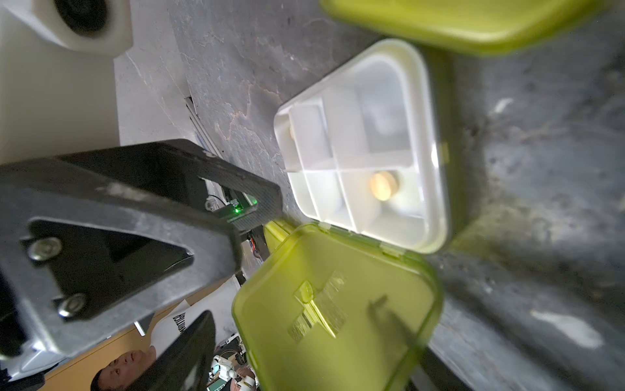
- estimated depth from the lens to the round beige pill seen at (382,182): 8 cm
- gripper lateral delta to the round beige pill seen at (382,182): right: 3 cm
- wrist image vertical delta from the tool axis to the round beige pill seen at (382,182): up: 6 cm
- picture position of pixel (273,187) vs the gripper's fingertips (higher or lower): higher
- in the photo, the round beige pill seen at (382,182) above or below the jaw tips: above
